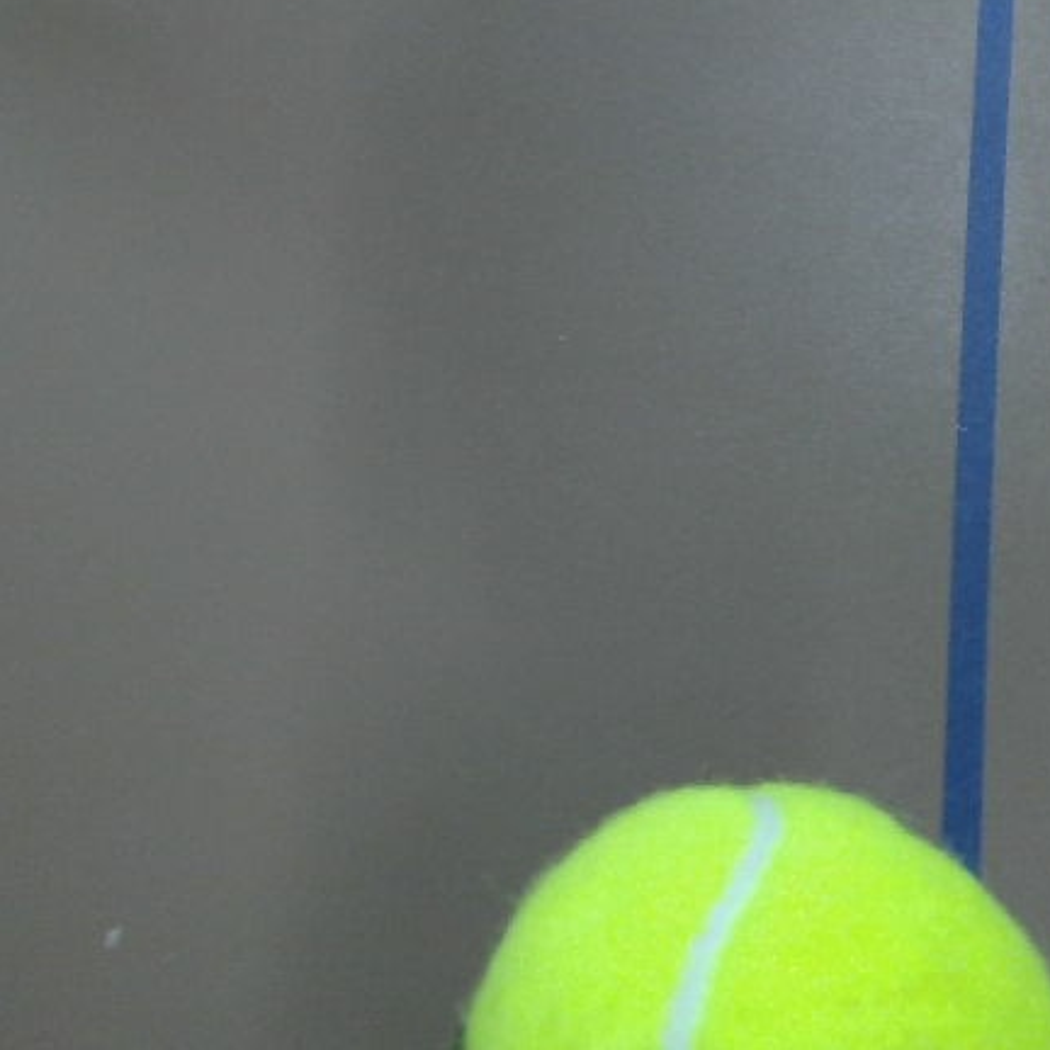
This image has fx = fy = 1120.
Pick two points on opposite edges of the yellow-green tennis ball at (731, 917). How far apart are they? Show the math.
Physical size ≈ 5.5 cm
Edge pixels: (516, 917), (1009, 917)
Size in the image = 1009 - 516 = 493 px
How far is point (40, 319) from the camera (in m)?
0.368
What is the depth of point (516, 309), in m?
0.352
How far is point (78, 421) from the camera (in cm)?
36.0
